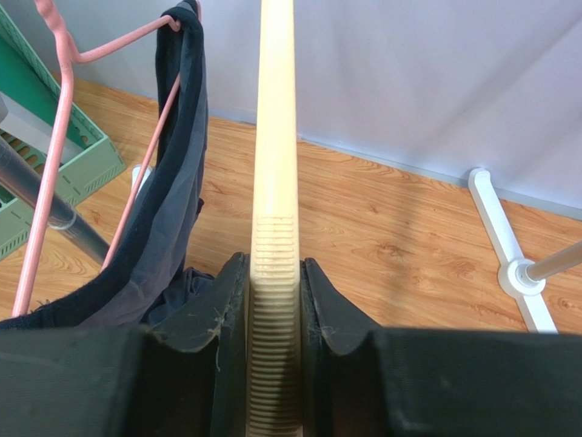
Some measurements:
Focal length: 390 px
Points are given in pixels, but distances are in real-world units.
Q: If I drew a straight line from the spot at (211, 329) to the spot at (125, 192), how long would it be?
A: 597 millimeters.
Q: From the camera, how far is the spot at (516, 254)?
A: 604 millimeters.
Q: For this image, determine the depth of the spot at (222, 51).
A: 564 millimeters.
